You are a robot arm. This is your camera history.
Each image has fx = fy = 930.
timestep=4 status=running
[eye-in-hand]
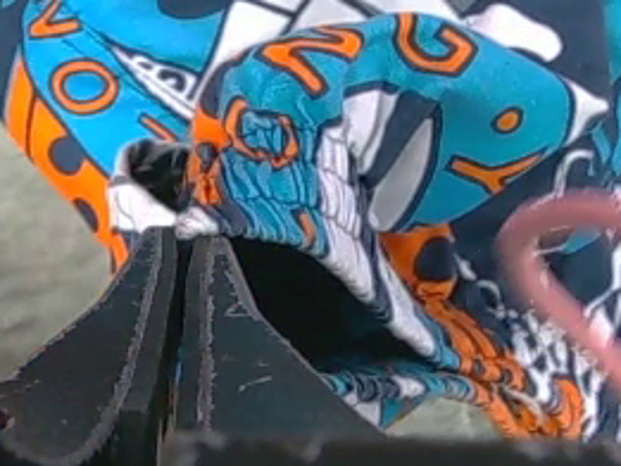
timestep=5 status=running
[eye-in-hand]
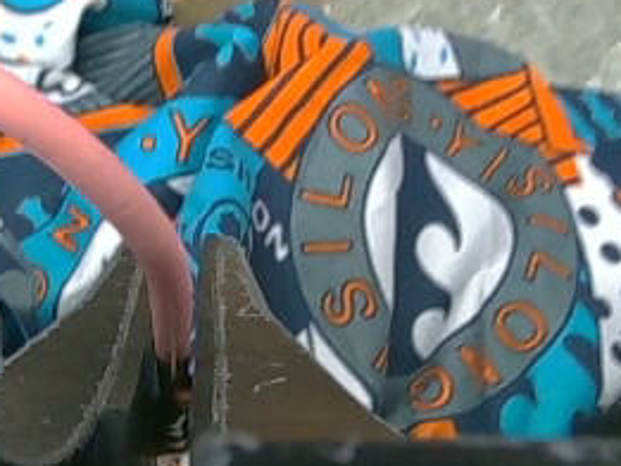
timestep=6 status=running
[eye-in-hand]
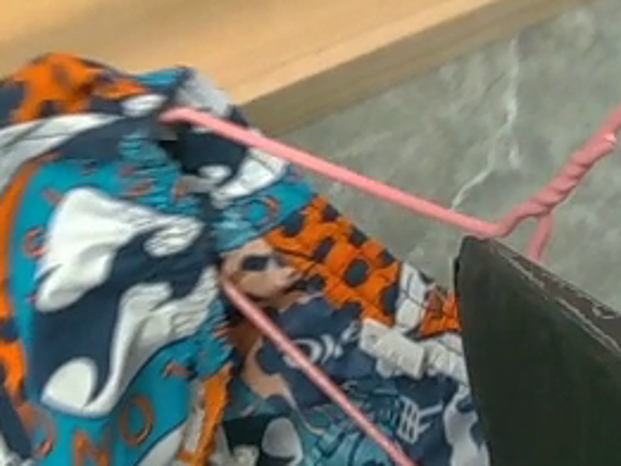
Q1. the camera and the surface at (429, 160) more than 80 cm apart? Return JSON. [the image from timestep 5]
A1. {"value": false}

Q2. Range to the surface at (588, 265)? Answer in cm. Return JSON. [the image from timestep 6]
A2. {"value_cm": 59.3}

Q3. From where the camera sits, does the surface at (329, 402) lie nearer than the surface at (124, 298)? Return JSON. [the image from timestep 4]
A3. {"value": true}

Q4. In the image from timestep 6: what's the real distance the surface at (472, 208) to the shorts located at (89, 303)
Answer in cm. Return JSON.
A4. {"value_cm": 33.4}

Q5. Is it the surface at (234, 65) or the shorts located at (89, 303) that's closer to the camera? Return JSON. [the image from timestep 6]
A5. {"value": "shorts located at (89, 303)"}

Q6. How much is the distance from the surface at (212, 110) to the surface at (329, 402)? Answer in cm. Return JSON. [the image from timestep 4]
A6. {"value_cm": 8.6}

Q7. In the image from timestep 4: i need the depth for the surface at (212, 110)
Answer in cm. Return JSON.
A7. {"value_cm": 15.6}

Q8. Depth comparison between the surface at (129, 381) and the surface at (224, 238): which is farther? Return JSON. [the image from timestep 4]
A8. {"value": "surface at (224, 238)"}

